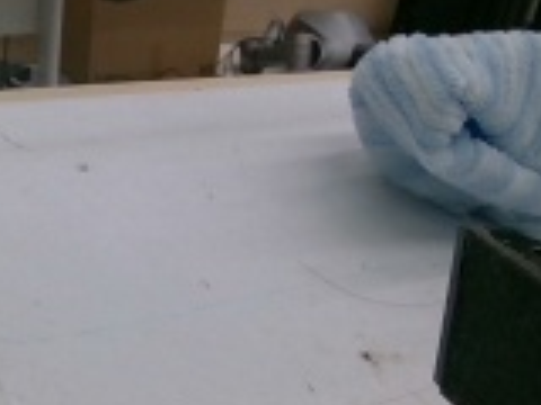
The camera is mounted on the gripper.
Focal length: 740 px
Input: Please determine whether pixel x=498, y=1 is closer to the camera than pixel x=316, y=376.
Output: no
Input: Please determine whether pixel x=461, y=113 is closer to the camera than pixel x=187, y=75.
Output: yes
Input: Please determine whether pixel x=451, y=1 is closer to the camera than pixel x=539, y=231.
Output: no
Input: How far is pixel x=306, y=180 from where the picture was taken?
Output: Around 0.357m.
